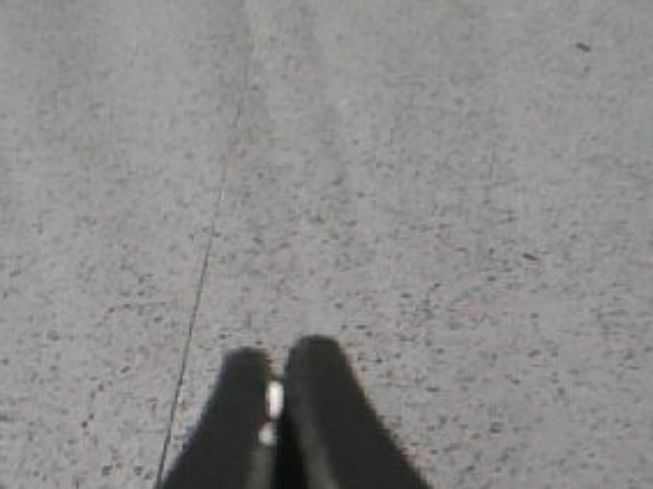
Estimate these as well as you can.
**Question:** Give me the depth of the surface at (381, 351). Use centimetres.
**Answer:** roughly 39.4 cm

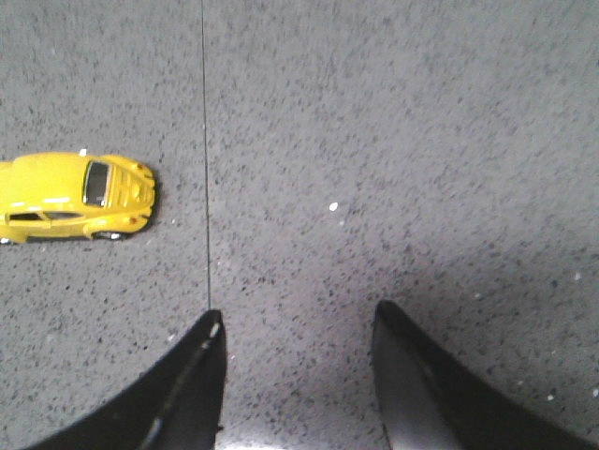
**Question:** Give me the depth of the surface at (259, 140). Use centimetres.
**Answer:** roughly 28.2 cm

